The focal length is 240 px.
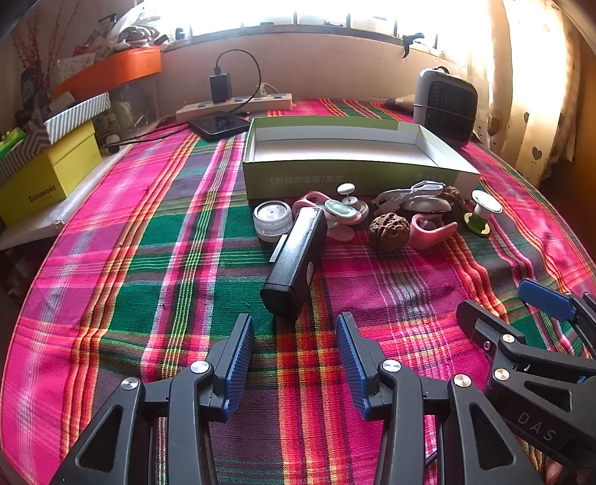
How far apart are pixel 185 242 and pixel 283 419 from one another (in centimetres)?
14.0

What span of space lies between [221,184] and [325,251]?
13.2cm

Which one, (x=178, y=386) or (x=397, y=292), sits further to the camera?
(x=397, y=292)

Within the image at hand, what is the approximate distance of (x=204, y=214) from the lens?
0.194m

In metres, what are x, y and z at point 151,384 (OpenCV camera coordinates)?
(-0.051, 0.048, 0.062)

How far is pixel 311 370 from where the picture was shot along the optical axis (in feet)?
0.347

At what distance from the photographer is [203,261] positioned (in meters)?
0.156

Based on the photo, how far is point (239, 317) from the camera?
10.8cm

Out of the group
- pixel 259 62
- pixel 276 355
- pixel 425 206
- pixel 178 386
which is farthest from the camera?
pixel 259 62

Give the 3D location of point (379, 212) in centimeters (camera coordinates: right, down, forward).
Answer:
(6.5, -2.5, 18.7)

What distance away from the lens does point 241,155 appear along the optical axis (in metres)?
0.276

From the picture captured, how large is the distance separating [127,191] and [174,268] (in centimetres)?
16.6

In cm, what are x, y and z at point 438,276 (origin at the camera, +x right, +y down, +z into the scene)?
(9.6, 2.2, 14.6)

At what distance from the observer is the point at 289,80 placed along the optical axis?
1.790ft

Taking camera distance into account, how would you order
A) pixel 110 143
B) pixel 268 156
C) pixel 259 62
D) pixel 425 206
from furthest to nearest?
pixel 259 62 > pixel 110 143 > pixel 268 156 > pixel 425 206

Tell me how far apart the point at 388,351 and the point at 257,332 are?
2.78 inches

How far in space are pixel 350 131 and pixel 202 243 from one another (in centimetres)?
25.0

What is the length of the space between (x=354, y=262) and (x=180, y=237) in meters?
0.132

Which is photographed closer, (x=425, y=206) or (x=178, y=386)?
(x=178, y=386)

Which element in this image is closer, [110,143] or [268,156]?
[268,156]

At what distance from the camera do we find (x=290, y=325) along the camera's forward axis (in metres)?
0.124

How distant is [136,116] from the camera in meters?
0.429

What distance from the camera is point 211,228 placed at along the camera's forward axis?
181 mm
